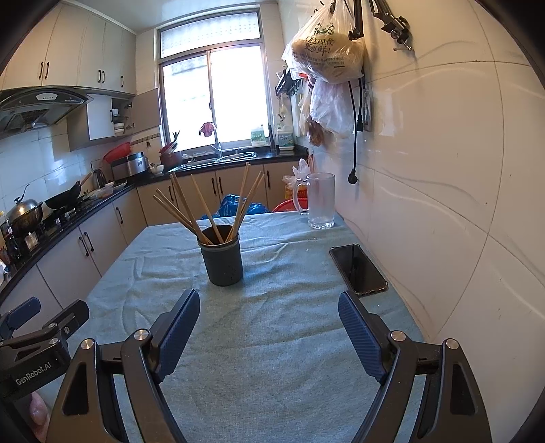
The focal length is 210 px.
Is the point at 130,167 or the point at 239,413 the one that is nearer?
the point at 239,413

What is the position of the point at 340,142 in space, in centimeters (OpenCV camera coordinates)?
(32.3, -41.7, 83.5)

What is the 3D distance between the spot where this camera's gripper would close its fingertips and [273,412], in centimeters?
18.7

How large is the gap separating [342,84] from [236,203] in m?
0.77

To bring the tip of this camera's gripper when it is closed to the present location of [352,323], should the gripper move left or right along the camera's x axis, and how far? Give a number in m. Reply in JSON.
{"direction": "right", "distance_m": 0.043}

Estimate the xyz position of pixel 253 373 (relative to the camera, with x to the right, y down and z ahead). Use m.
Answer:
(-0.021, 0.189, 0.240)

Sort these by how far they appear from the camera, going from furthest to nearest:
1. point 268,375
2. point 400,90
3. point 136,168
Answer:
1. point 136,168
2. point 400,90
3. point 268,375

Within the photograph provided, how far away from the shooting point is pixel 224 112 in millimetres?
1841

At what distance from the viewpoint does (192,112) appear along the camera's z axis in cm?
181.6

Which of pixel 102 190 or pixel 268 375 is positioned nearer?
pixel 268 375

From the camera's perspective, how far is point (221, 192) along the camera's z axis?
1.58 metres

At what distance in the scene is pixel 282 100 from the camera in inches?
64.14

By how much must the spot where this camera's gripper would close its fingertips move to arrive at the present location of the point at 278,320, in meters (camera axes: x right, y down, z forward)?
(0.015, 0.103, 0.197)

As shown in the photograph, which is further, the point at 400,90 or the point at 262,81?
the point at 262,81

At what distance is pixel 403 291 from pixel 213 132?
210.3cm

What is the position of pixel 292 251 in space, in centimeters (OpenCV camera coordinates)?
(5.8, 3.8, 50.5)

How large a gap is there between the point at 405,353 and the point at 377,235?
2.187 ft

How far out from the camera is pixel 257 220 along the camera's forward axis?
677mm

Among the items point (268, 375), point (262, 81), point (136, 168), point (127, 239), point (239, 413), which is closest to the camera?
point (239, 413)

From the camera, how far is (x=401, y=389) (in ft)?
0.15

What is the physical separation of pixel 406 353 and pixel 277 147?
201.7cm

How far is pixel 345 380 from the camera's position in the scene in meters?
0.21

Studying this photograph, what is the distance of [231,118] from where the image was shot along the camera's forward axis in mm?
1871

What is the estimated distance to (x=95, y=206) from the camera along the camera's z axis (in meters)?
0.99

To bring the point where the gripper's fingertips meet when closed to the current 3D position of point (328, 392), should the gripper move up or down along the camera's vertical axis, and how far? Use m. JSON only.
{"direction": "down", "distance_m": 0.162}

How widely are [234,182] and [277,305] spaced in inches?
52.73

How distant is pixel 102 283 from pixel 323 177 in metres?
0.70
